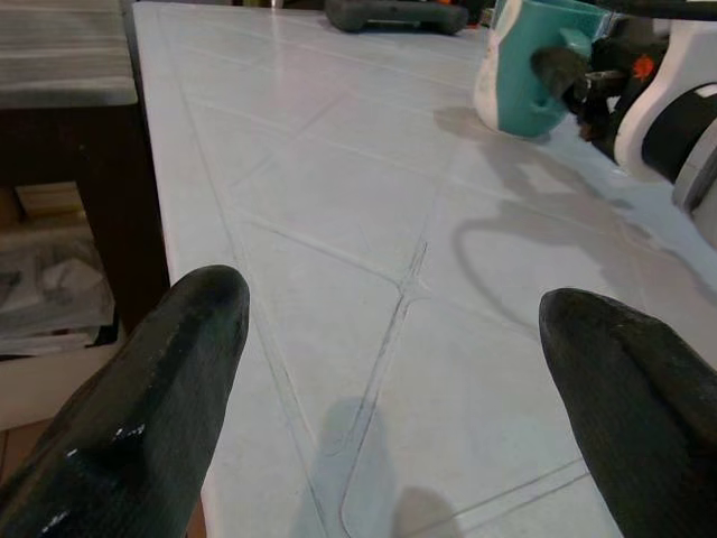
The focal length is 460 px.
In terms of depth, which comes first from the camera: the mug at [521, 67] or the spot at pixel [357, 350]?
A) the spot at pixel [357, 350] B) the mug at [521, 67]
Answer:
A)
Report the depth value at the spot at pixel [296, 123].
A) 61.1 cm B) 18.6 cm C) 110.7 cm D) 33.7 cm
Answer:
D)
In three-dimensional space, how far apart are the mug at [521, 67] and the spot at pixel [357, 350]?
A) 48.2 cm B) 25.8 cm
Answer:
B)
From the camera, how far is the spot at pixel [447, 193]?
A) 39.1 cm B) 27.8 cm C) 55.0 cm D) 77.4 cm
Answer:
B)
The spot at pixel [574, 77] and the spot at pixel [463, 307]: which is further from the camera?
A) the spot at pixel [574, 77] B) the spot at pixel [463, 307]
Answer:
A)
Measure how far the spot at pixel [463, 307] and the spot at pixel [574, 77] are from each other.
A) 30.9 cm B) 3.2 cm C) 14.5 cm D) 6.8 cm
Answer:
C)
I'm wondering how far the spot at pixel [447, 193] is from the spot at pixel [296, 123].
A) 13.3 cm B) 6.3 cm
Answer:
A)
